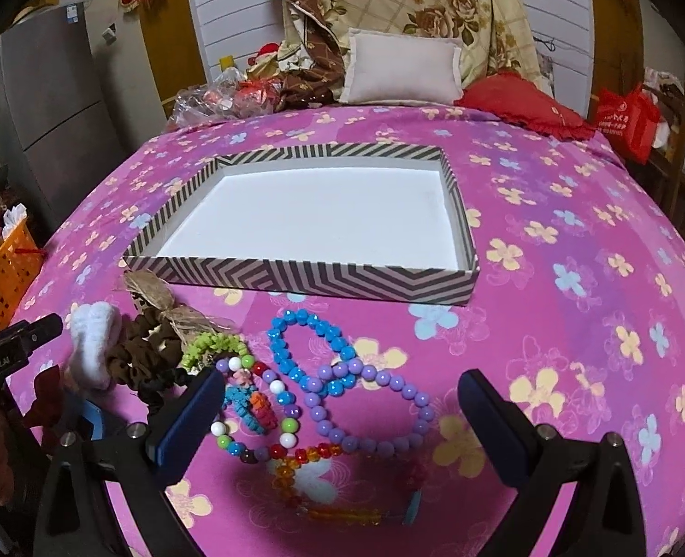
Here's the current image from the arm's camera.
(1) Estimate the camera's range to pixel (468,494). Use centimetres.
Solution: 11.0 centimetres.
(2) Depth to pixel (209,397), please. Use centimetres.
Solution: 9.2 centimetres.
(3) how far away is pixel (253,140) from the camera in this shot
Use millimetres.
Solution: 536 millimetres.
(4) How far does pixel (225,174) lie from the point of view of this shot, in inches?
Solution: 15.7 inches.
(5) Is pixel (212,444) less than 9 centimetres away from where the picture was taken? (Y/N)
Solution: N.
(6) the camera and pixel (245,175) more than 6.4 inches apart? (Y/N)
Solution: Y.
